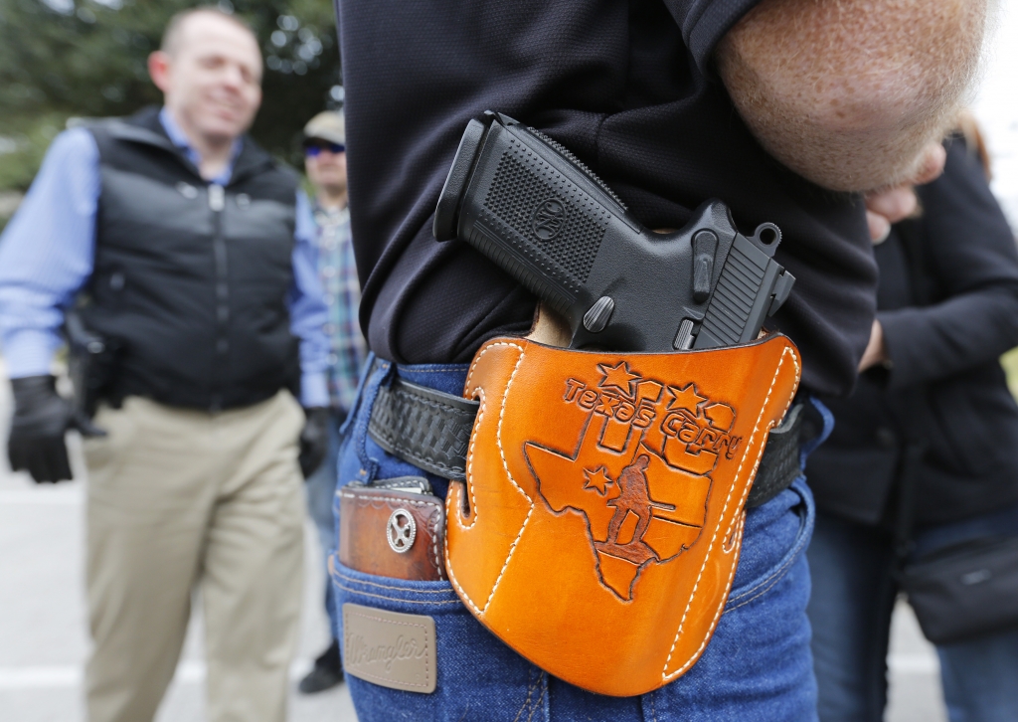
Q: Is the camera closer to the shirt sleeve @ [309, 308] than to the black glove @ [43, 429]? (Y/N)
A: N
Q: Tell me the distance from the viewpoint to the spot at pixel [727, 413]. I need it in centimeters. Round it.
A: 66
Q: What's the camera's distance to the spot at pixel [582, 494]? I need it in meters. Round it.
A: 0.65
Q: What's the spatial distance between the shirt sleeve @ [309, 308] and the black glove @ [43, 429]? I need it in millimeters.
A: 584
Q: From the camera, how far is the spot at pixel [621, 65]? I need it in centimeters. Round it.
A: 68
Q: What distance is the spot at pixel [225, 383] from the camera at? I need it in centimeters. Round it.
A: 166
